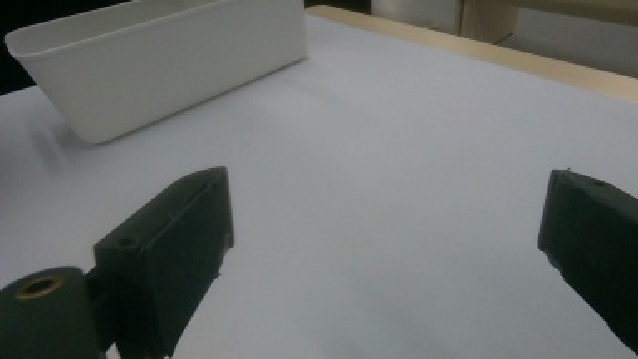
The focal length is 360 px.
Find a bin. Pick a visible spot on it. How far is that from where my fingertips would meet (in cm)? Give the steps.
Where the fingertips would meet: pixel (380, 180), depth: about 11.2 cm
Bin: pixel (165, 60), depth: about 34.4 cm
Ahead = object depth - fingertip depth = 34.4 - 11.2 = 23.2 cm
Right of the fingertips: about -18.7 cm
Down from the fingertips: about -10.1 cm
Total distance = sqrt(ahead^2 + right^2 + down^2) = sqrt(23.2^2 + (-18.7)^2 + (-10.1)^2) = 31.5 cm
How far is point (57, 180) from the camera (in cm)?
30.6
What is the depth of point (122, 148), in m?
0.335
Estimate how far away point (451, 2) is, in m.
2.603
